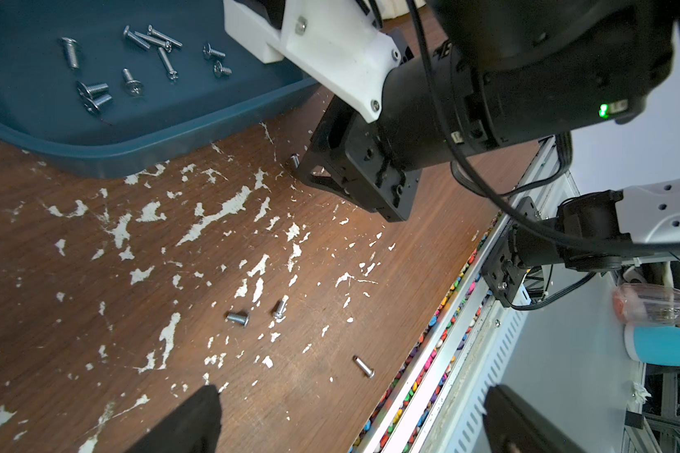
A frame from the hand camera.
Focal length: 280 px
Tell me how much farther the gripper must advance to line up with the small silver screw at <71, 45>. 6.0 inches
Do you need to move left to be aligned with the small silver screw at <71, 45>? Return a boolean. true
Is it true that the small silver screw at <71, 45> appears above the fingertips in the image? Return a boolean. true
